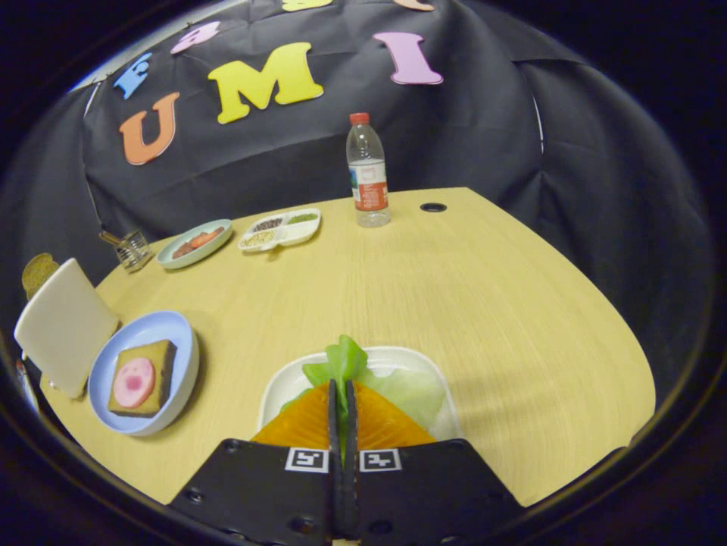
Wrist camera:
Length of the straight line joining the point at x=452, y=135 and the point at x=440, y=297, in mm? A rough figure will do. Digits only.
672
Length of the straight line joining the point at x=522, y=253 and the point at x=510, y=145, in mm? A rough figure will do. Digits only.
579
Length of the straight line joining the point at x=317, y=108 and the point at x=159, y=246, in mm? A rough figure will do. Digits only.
712
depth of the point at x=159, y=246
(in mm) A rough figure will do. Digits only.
590
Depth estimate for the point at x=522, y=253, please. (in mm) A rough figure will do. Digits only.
319
